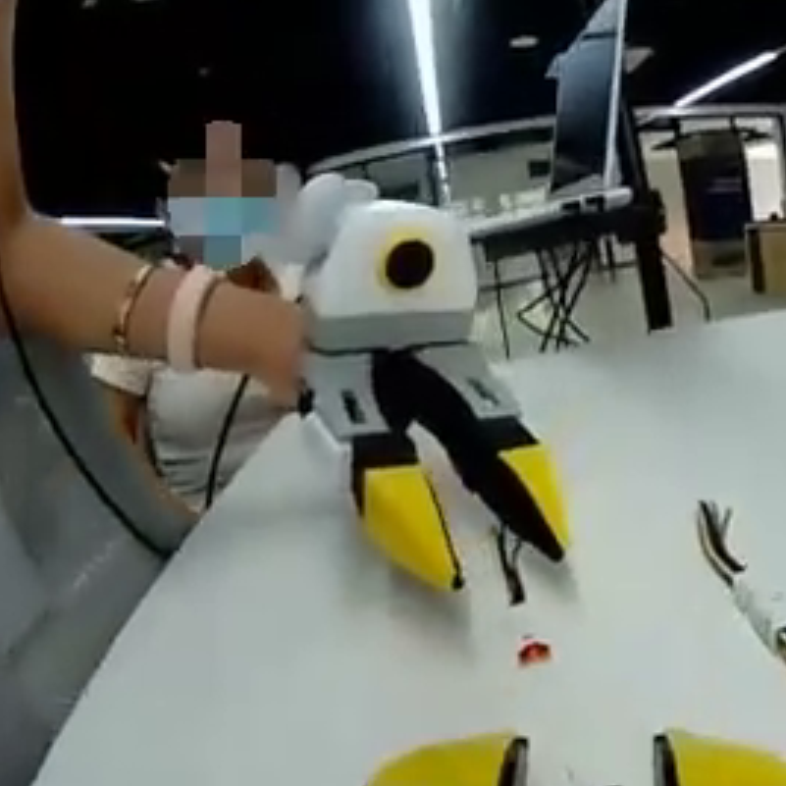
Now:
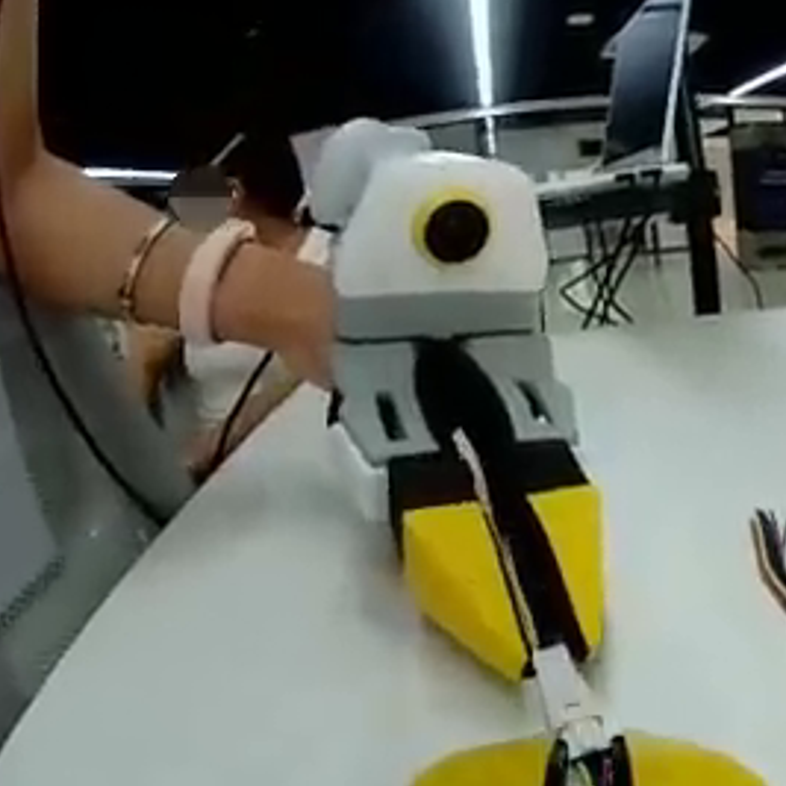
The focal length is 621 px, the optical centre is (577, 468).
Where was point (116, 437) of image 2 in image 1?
[115, 477]
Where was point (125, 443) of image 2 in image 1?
[123, 483]
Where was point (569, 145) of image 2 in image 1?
[519, 167]
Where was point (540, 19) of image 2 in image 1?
[484, 44]
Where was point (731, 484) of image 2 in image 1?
[679, 479]
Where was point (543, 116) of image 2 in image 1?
[491, 139]
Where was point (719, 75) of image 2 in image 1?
[663, 87]
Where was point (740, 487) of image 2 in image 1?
[687, 482]
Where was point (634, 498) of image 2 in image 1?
[592, 500]
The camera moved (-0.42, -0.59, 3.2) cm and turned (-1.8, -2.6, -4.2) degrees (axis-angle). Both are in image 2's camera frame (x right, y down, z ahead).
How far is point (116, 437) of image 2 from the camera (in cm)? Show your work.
Match in image 1: (115, 477)
Lens distortion: too large to triangulate
Depth ≈ 28.2 cm
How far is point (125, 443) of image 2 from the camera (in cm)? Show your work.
Match in image 1: (123, 483)
Lens distortion: too large to triangulate
Depth ≈ 28.8 cm
